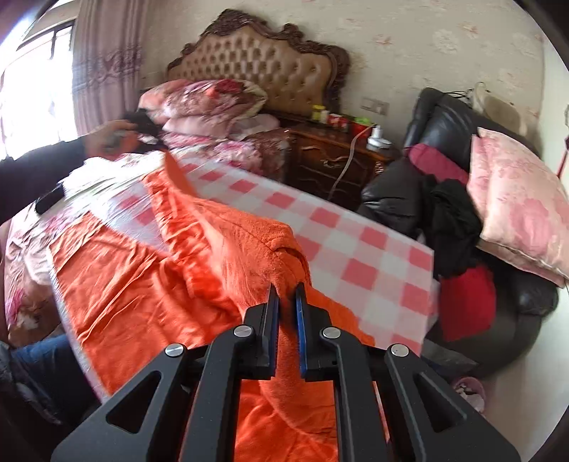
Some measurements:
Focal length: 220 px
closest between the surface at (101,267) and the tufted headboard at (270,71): the surface at (101,267)
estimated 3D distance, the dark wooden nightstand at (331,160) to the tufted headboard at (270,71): 0.884 m
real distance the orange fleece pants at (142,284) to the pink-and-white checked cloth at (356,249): 0.382 m
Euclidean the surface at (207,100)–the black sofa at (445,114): 1.234 m
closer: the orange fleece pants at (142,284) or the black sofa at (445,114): the orange fleece pants
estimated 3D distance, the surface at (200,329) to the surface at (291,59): 1.574 m
